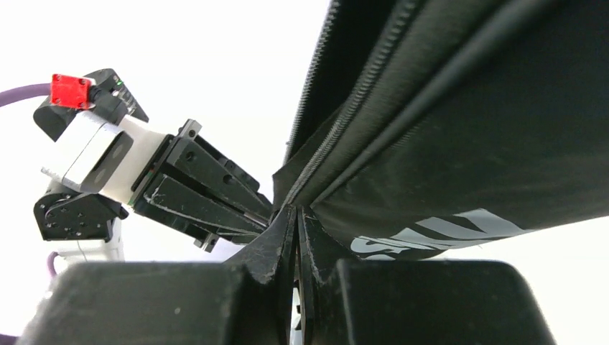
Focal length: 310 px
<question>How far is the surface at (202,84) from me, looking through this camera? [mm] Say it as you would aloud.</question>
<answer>Seven hundred four millimetres.</answer>
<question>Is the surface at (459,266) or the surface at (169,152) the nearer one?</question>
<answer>The surface at (459,266).</answer>
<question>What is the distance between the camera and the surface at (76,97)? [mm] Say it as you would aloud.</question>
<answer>One hundred eighty-one millimetres.</answer>
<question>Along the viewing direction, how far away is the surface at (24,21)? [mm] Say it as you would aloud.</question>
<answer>Six hundred twenty-four millimetres.</answer>
